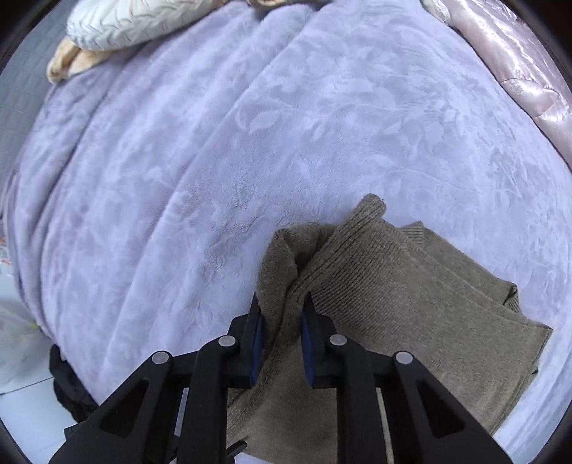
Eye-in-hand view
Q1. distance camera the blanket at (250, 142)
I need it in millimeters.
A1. 177

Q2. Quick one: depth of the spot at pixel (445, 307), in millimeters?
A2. 143

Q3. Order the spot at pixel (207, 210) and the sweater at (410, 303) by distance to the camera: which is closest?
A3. sweater at (410, 303)

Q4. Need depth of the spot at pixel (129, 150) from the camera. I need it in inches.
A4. 8.8

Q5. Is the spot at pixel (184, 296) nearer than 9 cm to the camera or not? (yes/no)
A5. no

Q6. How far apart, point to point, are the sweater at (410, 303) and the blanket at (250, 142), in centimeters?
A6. 19.0

